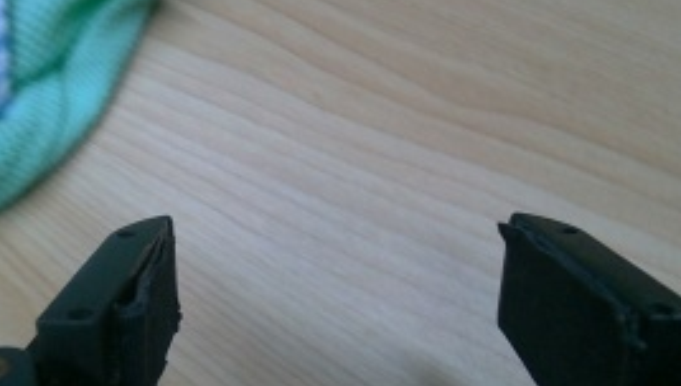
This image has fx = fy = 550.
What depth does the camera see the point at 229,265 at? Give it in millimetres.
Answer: That's 134 mm.
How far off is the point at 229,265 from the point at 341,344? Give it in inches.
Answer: roughly 1.3 in
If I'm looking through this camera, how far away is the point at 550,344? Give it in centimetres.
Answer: Looks like 8.5 cm.
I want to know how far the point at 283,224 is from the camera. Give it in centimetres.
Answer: Roughly 14.1 cm from the viewpoint.
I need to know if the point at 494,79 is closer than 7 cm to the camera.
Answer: no
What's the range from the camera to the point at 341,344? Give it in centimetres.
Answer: 12.5 cm, roughly.
